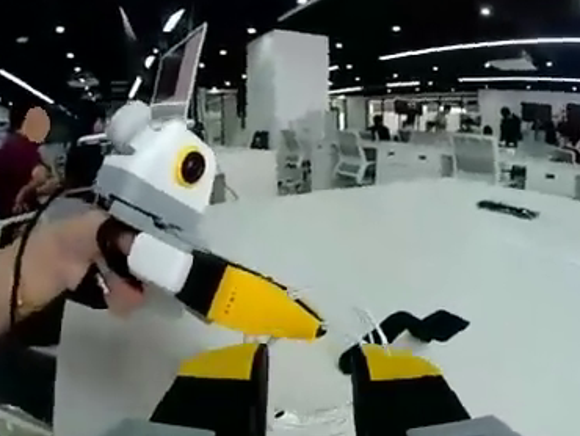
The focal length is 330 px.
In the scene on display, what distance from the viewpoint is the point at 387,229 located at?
55.1 centimetres

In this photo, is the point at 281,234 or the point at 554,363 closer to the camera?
the point at 554,363

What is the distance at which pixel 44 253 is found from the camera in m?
0.199

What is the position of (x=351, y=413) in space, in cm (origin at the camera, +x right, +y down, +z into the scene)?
(3.7, 12.3, 17.9)

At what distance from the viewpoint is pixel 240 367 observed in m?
0.092

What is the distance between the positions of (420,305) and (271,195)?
6.753 feet

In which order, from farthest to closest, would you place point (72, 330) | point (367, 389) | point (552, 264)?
point (552, 264) > point (72, 330) > point (367, 389)

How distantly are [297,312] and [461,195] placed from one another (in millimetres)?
856

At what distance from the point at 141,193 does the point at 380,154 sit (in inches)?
124.87

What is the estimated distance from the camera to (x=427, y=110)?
452.9cm

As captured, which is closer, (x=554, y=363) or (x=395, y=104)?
(x=554, y=363)

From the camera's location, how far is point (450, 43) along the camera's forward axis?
402.3 centimetres

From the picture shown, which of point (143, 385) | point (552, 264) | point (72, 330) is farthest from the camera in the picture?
point (552, 264)

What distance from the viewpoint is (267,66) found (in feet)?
14.492

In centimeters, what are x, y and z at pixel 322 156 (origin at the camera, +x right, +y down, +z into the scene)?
(37.9, -73.7, 389.2)

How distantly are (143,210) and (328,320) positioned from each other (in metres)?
0.184

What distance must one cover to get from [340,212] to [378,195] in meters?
0.229

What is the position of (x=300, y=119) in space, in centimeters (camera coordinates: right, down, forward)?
(13.4, -136.3, 448.5)

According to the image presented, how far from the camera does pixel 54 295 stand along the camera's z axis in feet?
0.699

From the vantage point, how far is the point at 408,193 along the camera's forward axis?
86.5 centimetres

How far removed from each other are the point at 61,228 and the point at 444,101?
5413 mm

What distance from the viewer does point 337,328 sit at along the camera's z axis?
27.6 centimetres

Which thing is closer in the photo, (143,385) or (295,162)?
(143,385)
